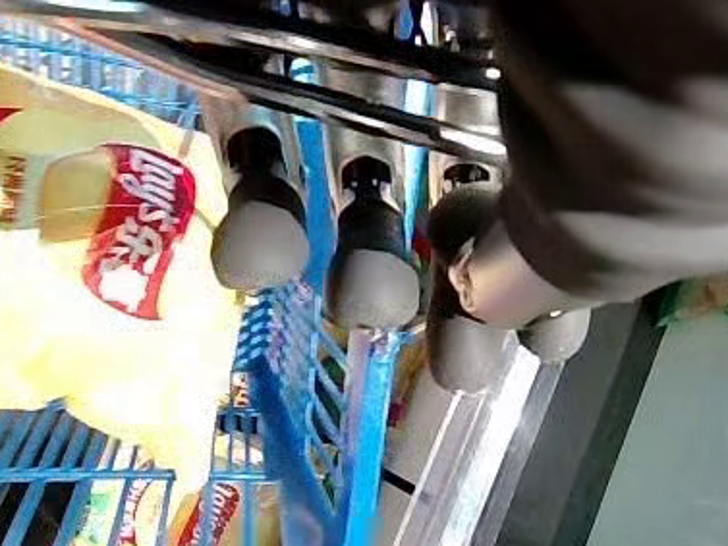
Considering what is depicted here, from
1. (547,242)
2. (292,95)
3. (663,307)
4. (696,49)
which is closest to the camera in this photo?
(696,49)

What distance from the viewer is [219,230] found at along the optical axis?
0.107m

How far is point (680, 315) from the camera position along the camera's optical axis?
2.083 ft

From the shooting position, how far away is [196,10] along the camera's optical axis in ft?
0.281

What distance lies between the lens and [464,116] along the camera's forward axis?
0.345ft

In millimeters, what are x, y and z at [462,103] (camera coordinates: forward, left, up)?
(103, -16, 28)

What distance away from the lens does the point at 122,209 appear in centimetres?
19.0

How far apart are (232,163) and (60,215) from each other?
89 mm

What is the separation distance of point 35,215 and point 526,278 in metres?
0.158

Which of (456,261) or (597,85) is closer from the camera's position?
(597,85)

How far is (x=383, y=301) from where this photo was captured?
0.338ft

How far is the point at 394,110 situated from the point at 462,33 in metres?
0.016

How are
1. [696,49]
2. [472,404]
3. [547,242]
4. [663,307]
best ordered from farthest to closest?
[663,307], [472,404], [547,242], [696,49]

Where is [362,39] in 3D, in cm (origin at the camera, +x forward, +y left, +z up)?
(8.9, 0.0, 3.3)

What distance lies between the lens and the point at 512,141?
0.219ft

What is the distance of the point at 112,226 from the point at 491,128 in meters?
0.129

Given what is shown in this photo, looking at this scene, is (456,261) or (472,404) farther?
(472,404)

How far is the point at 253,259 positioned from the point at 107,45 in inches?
1.50

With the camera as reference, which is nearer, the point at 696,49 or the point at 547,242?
the point at 696,49

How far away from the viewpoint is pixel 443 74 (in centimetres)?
9.4

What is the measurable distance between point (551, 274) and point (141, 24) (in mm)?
64

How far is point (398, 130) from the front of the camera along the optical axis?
0.108 m

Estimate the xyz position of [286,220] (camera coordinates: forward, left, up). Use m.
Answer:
(0.108, 0.014, 0.009)
